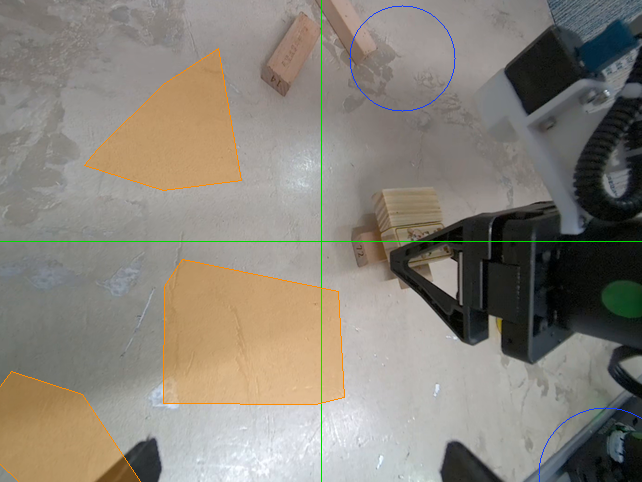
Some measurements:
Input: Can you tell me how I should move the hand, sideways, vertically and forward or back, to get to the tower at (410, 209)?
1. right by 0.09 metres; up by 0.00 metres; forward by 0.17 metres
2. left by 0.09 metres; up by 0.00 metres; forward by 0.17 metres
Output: 1
